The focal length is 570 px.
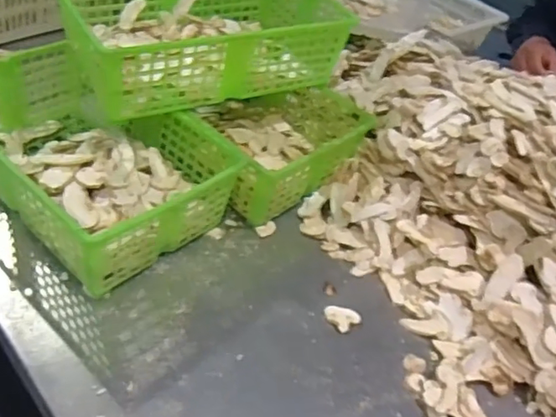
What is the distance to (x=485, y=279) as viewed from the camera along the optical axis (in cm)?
65.6

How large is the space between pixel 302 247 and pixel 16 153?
1.240 ft

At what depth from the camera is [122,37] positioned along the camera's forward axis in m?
0.713

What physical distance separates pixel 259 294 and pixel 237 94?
0.825 ft

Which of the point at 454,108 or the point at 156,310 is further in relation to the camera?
the point at 454,108

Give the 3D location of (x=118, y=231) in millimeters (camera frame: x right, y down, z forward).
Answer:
(-152, 22, 538)

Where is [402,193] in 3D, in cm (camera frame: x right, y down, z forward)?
(15.4, -1.9, 72.5)

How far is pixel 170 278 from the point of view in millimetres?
630

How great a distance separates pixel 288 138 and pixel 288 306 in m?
0.262

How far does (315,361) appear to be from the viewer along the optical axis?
0.590 meters

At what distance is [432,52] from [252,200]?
37.1cm

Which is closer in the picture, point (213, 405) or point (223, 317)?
point (213, 405)

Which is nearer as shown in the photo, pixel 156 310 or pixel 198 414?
pixel 198 414

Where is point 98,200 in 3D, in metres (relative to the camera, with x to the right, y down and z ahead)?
(-0.205, -0.009, 0.643)

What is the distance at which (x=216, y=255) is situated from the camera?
2.194ft

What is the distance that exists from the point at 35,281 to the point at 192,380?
0.660 ft

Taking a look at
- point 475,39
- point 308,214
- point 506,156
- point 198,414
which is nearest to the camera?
point 198,414

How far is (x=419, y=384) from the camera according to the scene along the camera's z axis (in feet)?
1.949

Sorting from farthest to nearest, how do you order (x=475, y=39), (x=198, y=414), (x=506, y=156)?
(x=475, y=39) > (x=506, y=156) > (x=198, y=414)

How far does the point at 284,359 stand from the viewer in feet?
1.909

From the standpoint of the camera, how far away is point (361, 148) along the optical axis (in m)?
0.769

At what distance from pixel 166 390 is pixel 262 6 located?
58.9 cm

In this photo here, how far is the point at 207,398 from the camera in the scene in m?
0.540
